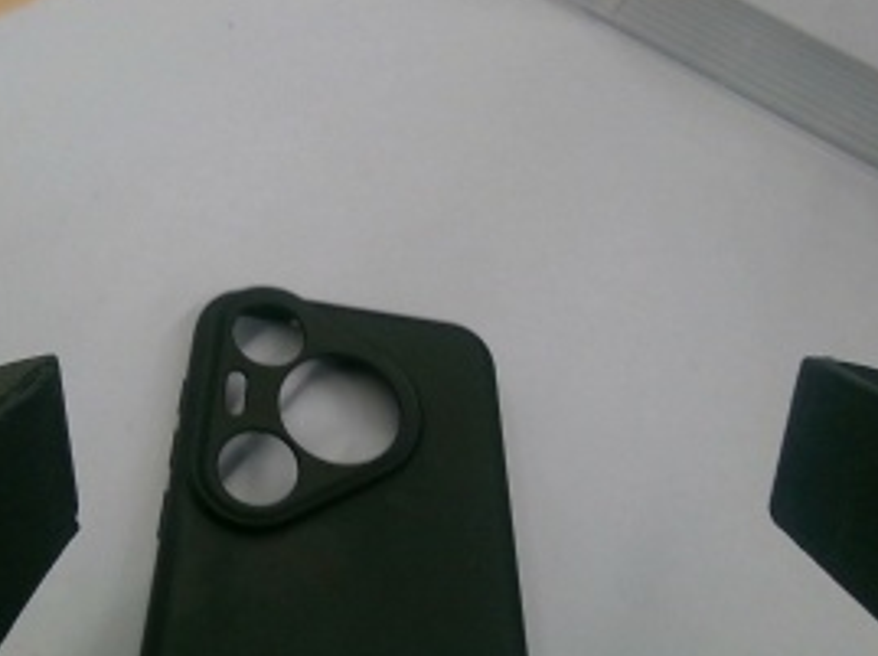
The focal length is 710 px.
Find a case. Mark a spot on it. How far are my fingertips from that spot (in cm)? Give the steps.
Where the fingertips would meet: at (409, 381), depth ≈ 11.2 cm
Case: at (341, 566), depth ≈ 14.7 cm
Forward = object depth - fingertip depth = 14.7 - 11.2 = 3.5 cm
Right of the fingertips ≈ -1.1 cm
Down from the fingertips ≈ 3.9 cm
Distance = √(forward² + right² + down²) = √(3.5² + (-1.1)² + 3.9²) = 5.4 cm
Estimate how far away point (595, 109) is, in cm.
28.1
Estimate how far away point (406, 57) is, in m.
0.273
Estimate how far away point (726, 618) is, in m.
0.172
